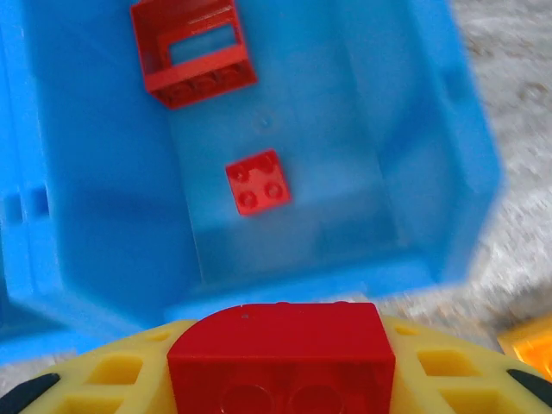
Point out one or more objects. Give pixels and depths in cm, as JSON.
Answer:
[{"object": "small red square", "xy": [257, 183], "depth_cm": 19.7}, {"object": "red brick", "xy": [280, 340], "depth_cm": 6.8}]

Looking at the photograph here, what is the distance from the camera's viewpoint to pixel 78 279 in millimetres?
117

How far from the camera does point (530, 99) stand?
7.71 inches

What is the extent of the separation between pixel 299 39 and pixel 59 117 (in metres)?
0.153

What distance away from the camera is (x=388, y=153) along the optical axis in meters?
0.177

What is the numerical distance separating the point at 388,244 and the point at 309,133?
0.084 meters

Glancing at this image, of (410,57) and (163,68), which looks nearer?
(410,57)

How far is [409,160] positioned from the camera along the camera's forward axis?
5.73 inches

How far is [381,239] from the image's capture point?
0.200m

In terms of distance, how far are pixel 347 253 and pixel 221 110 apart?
123 mm

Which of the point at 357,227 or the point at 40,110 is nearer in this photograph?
the point at 40,110

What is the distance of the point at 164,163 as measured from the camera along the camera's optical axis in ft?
0.667

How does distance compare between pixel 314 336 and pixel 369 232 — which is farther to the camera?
pixel 369 232

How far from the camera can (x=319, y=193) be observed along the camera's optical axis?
0.209 m

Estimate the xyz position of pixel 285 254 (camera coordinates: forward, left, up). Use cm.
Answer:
(21.1, -0.5, -2.9)

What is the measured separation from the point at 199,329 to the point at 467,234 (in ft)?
0.310

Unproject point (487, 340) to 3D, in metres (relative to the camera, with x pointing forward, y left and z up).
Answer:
(0.189, -0.119, -0.075)

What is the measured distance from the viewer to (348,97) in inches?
8.26
